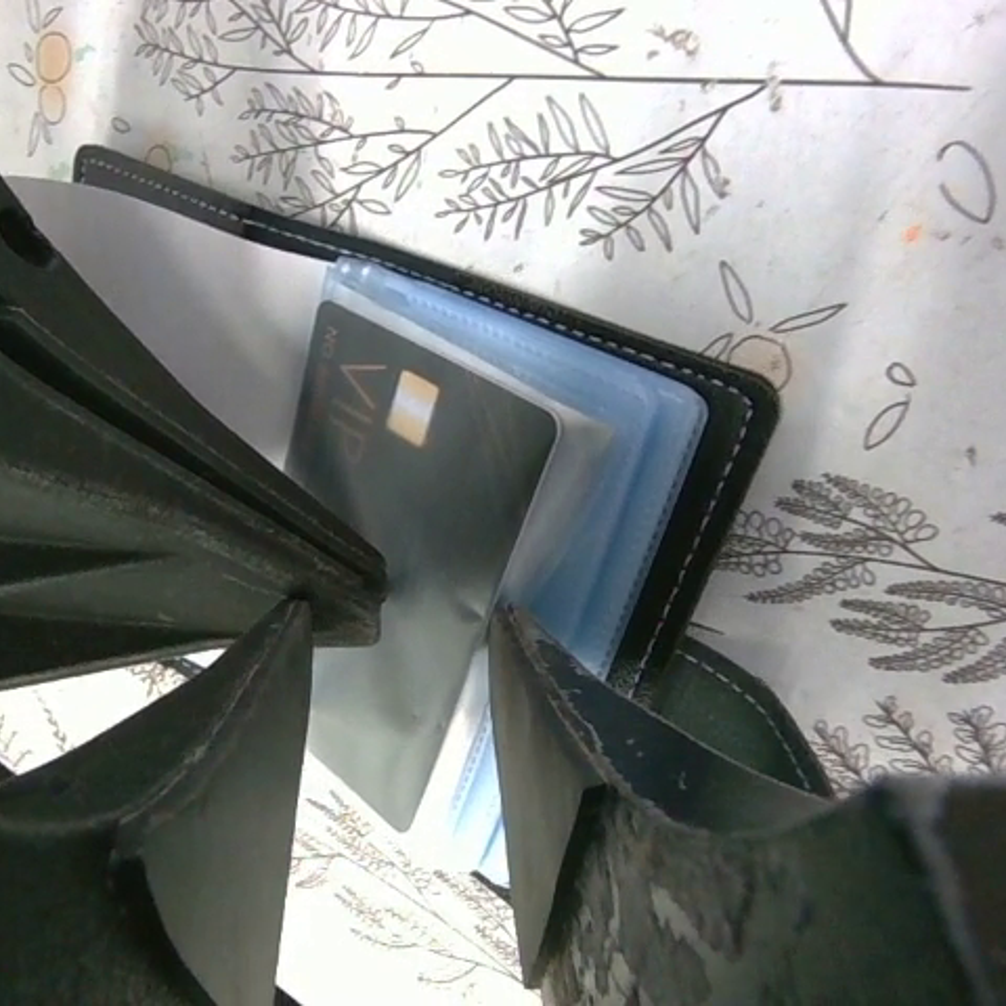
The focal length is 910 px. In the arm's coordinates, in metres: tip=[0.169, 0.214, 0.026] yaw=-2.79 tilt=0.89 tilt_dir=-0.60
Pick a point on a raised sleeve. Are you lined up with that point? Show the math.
Raised sleeve: at (428, 690)
Spot straight below the gripper: (427, 612)
Error right in the picture ~ 0.000 m
Error up in the picture ~ -0.015 m
Picture right, in the arm's axes = (cos(yaw), sin(yaw)) = (cos(-2.79), sin(-2.79)) = (-0.939, -0.344)
Picture up, in the arm's axes = (-sin(yaw), cos(yaw)) = (0.344, -0.939)
Move = error right * picture right + error up * picture up = 0.000 * (-0.939, -0.344) + (-0.015) * (0.344, -0.939) = (-0.005, 0.014) m
New position = tip + move = (0.169, 0.214) + (-0.005, 0.014) = (0.164, 0.228) m
Distance to move = sqrt((-0.005)**2 + 0.014**2) = 0.015 m
Lined up (within 0.02 m)? 0.015 < 0.02, so yes
